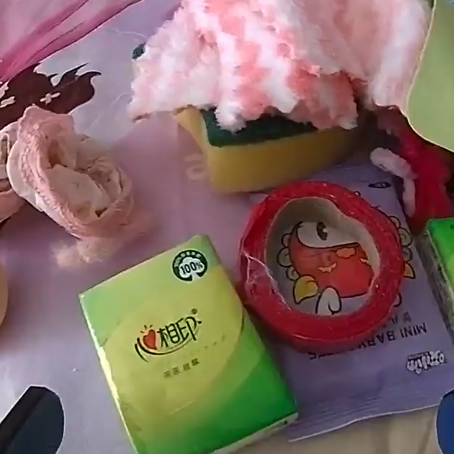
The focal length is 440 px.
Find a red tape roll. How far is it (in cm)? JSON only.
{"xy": [307, 330], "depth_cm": 12.7}
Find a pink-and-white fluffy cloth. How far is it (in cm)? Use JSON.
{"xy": [295, 18], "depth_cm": 12.7}
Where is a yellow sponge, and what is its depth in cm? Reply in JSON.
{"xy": [271, 151], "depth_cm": 15.4}
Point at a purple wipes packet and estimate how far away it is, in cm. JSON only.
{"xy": [407, 366], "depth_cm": 13.2}
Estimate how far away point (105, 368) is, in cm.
12.2
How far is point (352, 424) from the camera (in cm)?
13.3
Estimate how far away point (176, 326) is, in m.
0.125
